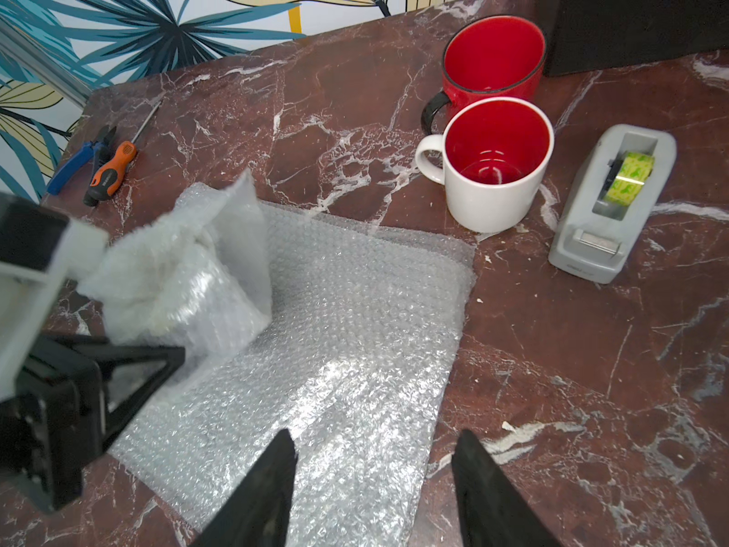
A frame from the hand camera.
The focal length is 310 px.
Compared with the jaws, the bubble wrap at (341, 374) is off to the left.
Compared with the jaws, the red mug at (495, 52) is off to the right.
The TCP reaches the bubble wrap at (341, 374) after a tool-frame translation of 3.2 cm left, 13.3 cm down and 16.5 cm forward.
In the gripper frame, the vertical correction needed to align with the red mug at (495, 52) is 13.3 cm up.
